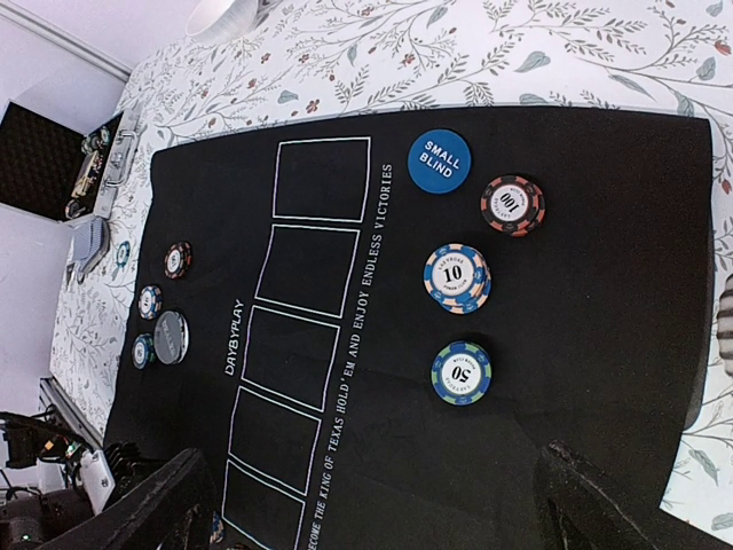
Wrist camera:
Estimate the distance from the camera to point 213,169. Use mm. Reply in plain English. Answer: It's roughly 401 mm from the lens.
Tell me how far it is between point 557,207 and point 158,155. Use mm. Reply in plain English. Answer: Roughly 472 mm.
Which is at a greater distance from the camera, point 514,317 or point 315,449? Reply in plain English. Answer: That's point 315,449.
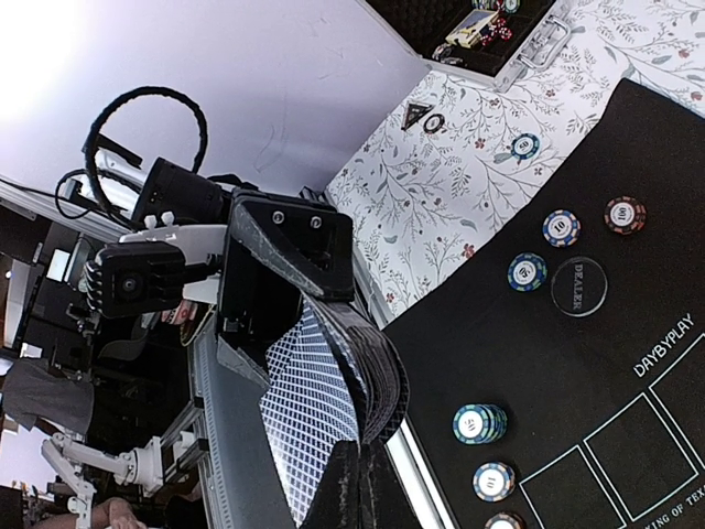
Estimate the distance from the camera to point 528,420. Use mm. Reply in plain English. Answer: It's roughly 322 mm from the lens.
Tell me how far it is between point 327,339 and point 353,171. Use mm. Reply in plain English. Answer: Roughly 597 mm.
Which is at a greater distance from the camera, point 102,397 or point 353,171? Reply in plain English. Answer: That's point 102,397.
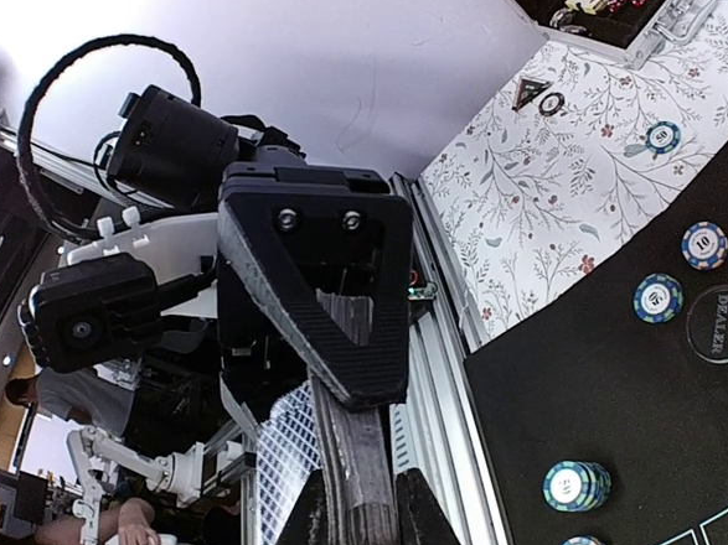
Estimate the distance from the camera to point 345,340. Use mm. Reply in plain English. Answer: It's roughly 101 mm from the lens.
Tell me how far it is between point 422,255 and point 94,204. Use mm. Reply in plain English. Answer: Roughly 709 mm.
Which is at a greater distance from the camera, point 408,117 or point 29,496? Reply in plain English. Answer: That's point 29,496.
